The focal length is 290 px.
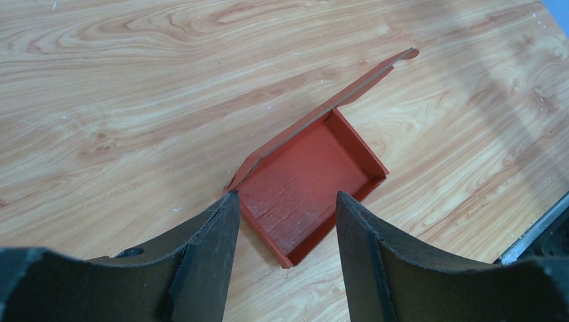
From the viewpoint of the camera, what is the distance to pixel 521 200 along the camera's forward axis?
1.128 feet

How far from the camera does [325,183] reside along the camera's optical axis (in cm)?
27.5

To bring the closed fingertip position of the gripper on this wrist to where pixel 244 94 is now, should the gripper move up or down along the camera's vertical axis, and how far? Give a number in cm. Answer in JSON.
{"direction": "up", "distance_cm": 8.4}

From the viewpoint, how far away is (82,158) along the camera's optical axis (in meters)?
0.223

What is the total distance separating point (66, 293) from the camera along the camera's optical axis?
0.038 m

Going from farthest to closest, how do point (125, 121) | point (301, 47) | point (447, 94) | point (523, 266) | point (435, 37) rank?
point (435, 37) > point (447, 94) > point (301, 47) > point (125, 121) > point (523, 266)

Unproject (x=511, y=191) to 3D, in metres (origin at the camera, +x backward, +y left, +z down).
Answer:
(-0.344, -0.266, 0.033)

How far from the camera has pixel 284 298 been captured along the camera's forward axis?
23.7cm

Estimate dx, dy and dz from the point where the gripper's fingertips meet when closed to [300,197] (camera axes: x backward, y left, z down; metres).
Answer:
(-0.114, -0.012, 0.013)

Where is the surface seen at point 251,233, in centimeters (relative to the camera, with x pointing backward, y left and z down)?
(-24.4, 3.2, 5.8)

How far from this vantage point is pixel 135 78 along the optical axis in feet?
0.831

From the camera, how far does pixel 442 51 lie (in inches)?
14.99

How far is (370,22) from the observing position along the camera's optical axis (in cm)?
35.7

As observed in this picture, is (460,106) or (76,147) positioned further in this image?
(460,106)

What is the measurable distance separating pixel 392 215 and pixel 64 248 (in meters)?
0.276

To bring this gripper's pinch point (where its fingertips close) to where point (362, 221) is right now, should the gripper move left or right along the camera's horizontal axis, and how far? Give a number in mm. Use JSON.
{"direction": "right", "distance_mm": 27}

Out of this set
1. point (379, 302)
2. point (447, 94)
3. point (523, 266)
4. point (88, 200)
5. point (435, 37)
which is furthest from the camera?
point (435, 37)

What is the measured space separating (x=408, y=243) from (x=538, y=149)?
41.8 cm

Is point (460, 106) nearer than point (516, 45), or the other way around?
point (460, 106)

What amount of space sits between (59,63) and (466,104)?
1.421ft

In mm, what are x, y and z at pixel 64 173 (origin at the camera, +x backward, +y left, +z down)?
(-217, 171, 7)

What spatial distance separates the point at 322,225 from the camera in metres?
0.259

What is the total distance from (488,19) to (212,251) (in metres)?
0.529

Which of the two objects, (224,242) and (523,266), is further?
(224,242)

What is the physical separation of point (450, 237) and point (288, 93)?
0.224 metres

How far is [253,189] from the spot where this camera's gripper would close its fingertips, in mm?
108

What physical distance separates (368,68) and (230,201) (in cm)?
27.0
